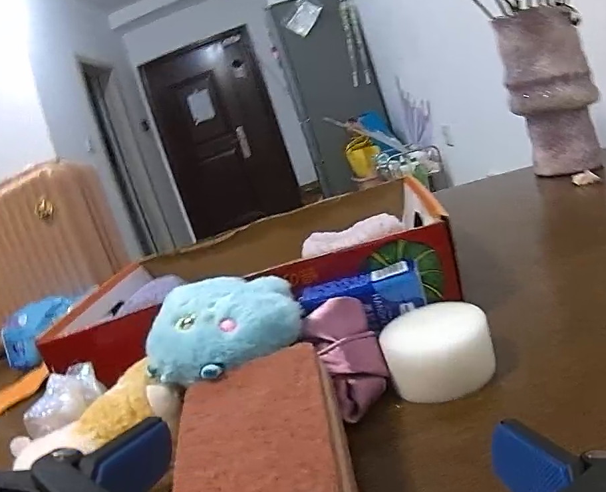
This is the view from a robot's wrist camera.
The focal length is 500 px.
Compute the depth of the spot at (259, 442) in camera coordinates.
18.4cm
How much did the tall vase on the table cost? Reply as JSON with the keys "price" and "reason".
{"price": null, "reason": "The photo doesn't show what the vase cost."}
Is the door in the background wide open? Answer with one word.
No
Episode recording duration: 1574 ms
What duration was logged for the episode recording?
The logged duration was 1574 ms.
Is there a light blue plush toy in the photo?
Yes, there is a light blue plush toy in front of the open cardboard box.
